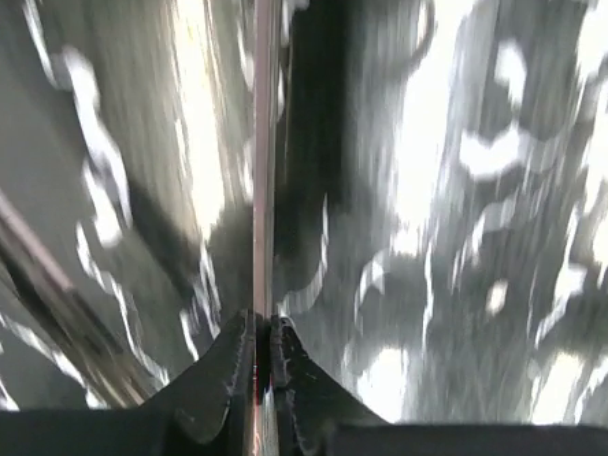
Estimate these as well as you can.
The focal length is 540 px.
sensor-to-spot at <58, 148> distance: 14.8 cm
3D dist the spot at <508, 154> to the spot at <58, 148>: 12.3 cm
camera range to the spot at <492, 97>: 13.8 cm
the spot at <599, 325> → the spot at <184, 166> length: 13.7 cm
distance camera to the spot at <532, 384>: 18.5 cm
